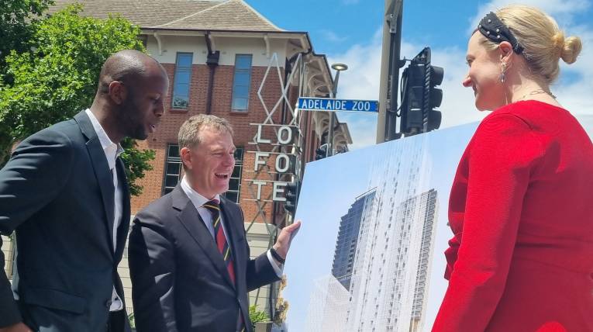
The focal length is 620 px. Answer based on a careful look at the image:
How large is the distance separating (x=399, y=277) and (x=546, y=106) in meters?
0.96

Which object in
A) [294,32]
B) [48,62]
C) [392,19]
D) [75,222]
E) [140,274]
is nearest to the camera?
[75,222]

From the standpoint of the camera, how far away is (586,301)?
5.36ft

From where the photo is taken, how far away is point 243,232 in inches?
139

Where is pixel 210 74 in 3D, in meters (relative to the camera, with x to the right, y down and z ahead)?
(-3.44, -3.67, 24.64)

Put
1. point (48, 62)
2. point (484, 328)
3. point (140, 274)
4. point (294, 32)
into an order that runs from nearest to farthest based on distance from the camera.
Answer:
point (484, 328) → point (140, 274) → point (48, 62) → point (294, 32)

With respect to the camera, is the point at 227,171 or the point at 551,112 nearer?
the point at 551,112

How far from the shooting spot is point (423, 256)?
232 cm

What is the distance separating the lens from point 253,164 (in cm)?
2386

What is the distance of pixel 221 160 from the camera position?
351cm

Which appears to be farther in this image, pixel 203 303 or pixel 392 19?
pixel 392 19

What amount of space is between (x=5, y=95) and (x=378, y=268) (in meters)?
16.0

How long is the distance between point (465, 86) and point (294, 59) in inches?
898

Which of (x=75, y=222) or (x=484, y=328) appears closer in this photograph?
(x=484, y=328)

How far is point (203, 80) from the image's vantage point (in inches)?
972

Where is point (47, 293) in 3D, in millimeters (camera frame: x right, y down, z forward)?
(-888, 455, 2201)

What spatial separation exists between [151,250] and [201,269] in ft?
0.86

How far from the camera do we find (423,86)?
25.8 ft

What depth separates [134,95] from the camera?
255cm

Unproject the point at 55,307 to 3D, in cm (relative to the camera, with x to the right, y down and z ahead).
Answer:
(-86, 50, 220)

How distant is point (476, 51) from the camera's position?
6.34 ft

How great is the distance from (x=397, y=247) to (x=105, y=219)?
1157mm

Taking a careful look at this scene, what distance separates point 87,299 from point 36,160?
548 millimetres
